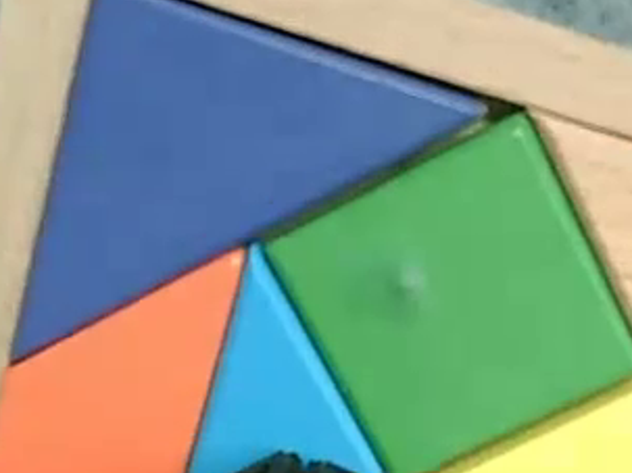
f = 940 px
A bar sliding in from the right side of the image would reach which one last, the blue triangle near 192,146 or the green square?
The blue triangle.

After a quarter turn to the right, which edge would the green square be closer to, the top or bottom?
Bottom.

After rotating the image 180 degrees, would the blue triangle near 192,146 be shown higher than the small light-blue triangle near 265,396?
No.

